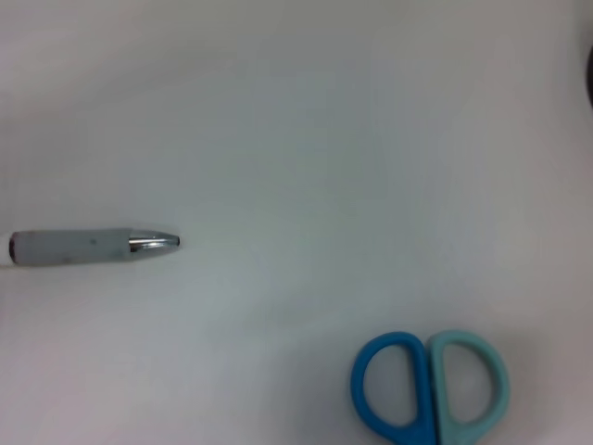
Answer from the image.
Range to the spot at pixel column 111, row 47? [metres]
The depth is 0.227 metres.
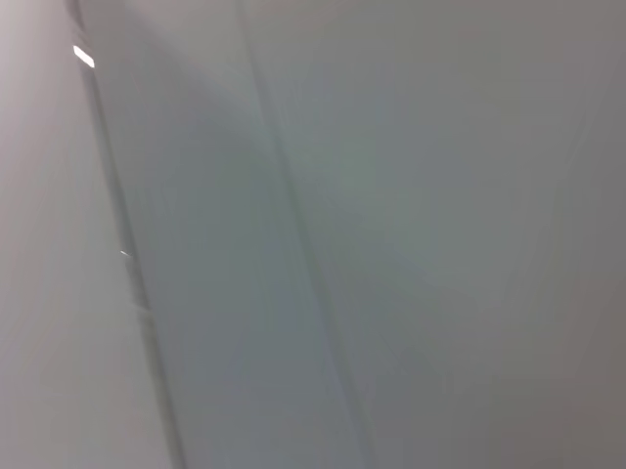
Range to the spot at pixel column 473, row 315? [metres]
The depth is 0.405 metres.
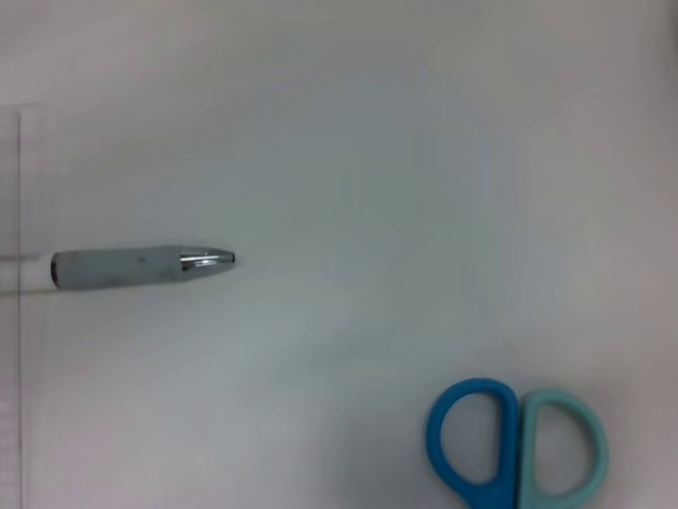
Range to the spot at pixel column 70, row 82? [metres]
The depth is 0.233 metres.
